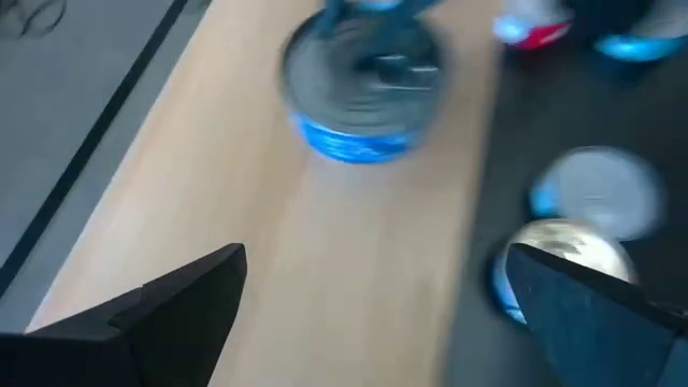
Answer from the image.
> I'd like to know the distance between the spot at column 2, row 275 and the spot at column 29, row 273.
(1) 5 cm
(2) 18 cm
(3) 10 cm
3
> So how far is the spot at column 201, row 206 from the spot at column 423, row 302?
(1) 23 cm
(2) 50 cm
1
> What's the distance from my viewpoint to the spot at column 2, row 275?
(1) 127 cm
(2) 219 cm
1
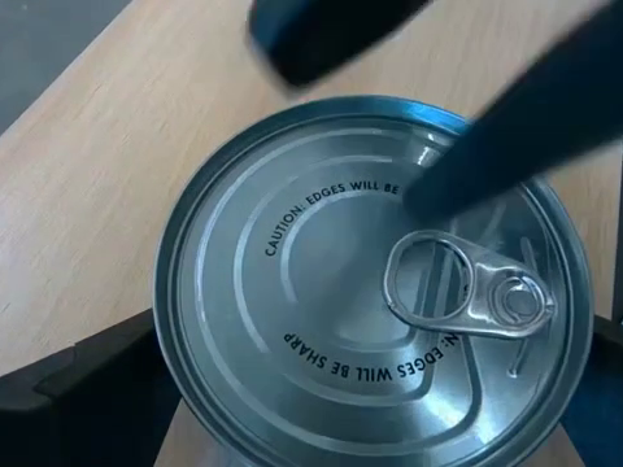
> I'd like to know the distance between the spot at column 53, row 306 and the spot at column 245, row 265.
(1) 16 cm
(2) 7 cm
2
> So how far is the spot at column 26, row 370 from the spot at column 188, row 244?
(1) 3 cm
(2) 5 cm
1
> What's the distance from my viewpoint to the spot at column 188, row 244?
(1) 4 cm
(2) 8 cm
2
